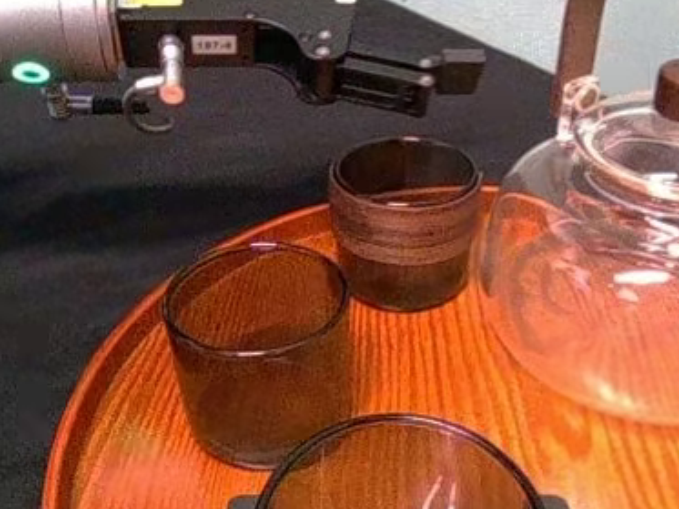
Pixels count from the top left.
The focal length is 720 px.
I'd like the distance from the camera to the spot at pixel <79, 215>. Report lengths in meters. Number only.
0.440
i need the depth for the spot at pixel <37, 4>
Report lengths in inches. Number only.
11.5
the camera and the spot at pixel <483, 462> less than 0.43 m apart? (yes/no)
yes
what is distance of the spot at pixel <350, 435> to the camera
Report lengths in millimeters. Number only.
182
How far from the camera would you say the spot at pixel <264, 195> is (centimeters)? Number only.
45.0
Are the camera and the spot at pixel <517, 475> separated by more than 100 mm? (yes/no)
yes
